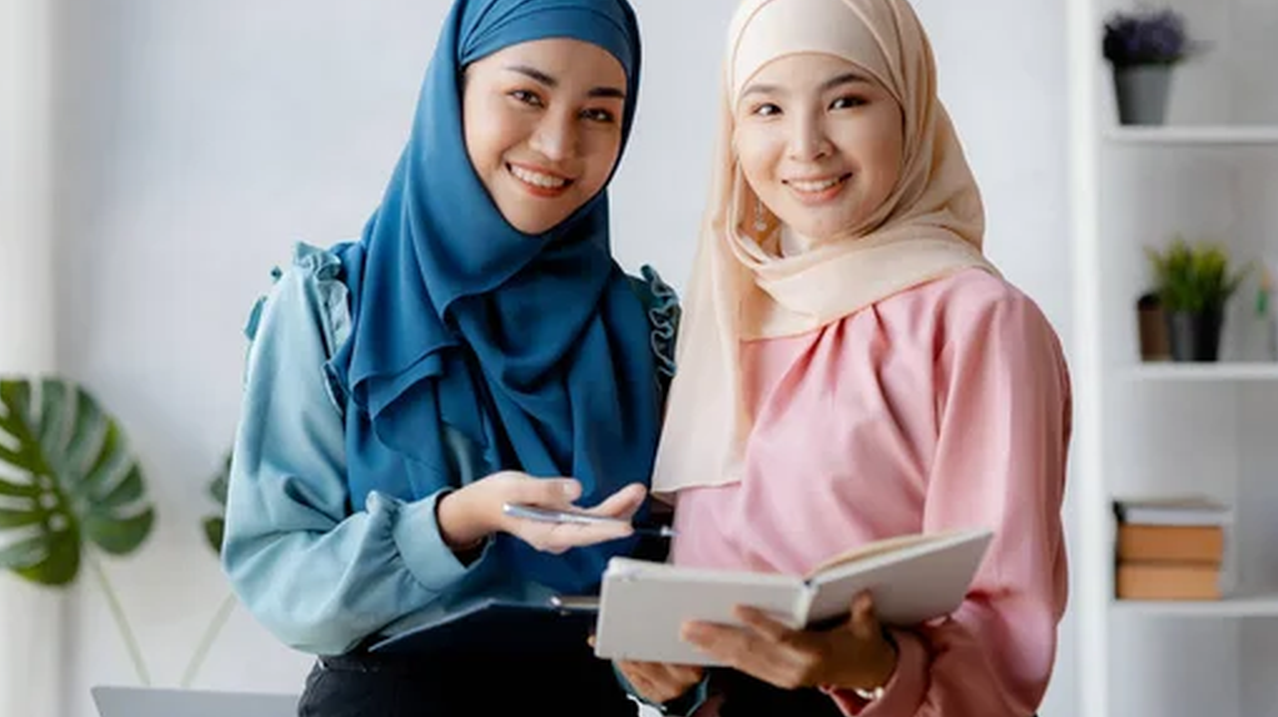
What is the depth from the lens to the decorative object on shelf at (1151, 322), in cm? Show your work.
Edge pixels: (1150, 291), (1156, 361)
Actual size parallel to the image plane ~ 14.8 cm
Size in the image = sqrt((1156 - 1150)**2 + (361 - 291)**2) = 70 px
Focal length ~ 1750 px
Distance from the camera = focal length * actual size / size in the image = 1750 * 14.8 / 70 = 370.0 cm
